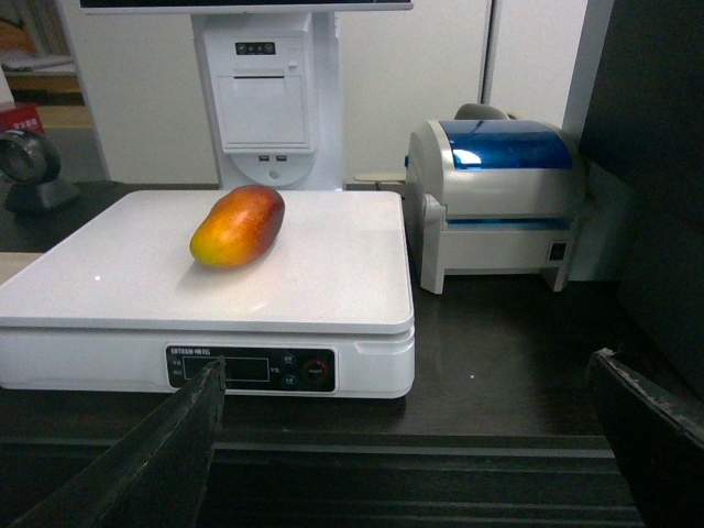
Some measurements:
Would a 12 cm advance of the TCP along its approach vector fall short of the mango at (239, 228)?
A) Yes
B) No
A)
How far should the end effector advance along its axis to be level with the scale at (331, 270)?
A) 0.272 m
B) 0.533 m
A)
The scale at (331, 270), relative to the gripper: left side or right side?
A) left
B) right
A)
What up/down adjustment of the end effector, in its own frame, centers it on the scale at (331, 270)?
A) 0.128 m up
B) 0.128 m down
B)
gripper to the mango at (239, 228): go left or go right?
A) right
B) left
B)
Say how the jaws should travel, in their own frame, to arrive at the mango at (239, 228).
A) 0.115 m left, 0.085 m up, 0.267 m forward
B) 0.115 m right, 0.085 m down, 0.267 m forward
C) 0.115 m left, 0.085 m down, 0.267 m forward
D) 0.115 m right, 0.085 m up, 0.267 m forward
C)
